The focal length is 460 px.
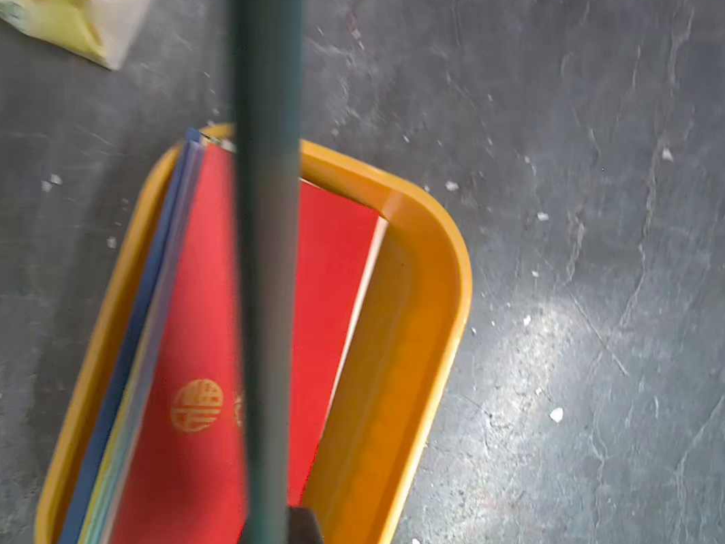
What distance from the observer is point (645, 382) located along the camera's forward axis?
308mm

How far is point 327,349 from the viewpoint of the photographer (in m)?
0.247

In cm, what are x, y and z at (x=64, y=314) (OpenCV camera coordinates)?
(-18.7, 2.5, 25.7)

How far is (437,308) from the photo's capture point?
239 mm

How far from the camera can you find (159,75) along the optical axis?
0.877 ft

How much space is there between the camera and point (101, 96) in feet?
0.860

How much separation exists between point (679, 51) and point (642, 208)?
0.293 ft

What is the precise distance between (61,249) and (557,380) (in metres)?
0.314

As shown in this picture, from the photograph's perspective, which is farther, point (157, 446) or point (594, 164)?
point (594, 164)

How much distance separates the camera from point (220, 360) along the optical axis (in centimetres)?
20.6

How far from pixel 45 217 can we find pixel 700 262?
1.308ft

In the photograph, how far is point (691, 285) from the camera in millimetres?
313

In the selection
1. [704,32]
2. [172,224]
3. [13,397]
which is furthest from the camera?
[704,32]

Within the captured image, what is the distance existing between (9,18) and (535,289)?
13.54 inches

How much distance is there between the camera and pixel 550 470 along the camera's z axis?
11.78 inches

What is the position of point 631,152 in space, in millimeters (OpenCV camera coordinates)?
(155, -66, 309)

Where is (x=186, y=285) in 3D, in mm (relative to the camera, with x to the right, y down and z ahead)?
(-78, 6, 190)

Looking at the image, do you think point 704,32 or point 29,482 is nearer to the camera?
point 29,482

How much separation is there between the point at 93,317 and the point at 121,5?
0.172 m

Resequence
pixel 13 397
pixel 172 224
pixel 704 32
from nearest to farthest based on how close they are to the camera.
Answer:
1. pixel 172 224
2. pixel 13 397
3. pixel 704 32

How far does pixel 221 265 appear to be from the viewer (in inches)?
7.84

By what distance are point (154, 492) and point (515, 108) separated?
0.283 meters
